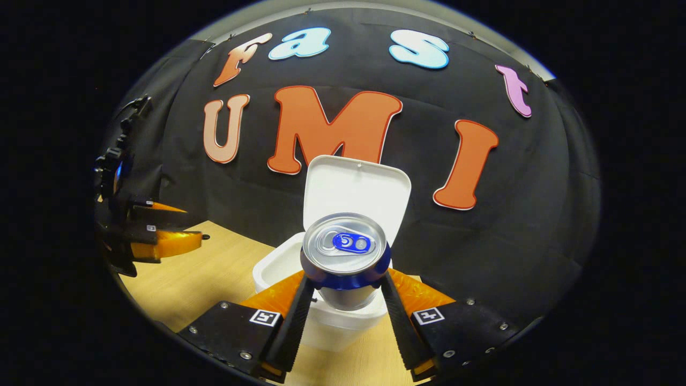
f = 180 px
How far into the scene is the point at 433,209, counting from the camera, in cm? Approx. 44cm.
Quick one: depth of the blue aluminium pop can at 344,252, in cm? Approx. 10cm.
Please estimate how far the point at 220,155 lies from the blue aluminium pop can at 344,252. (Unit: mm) Approx. 651mm.
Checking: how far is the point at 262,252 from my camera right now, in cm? Approx. 61cm.
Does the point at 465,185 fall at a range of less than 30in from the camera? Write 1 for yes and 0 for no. 1
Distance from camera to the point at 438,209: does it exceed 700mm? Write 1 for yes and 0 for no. 0
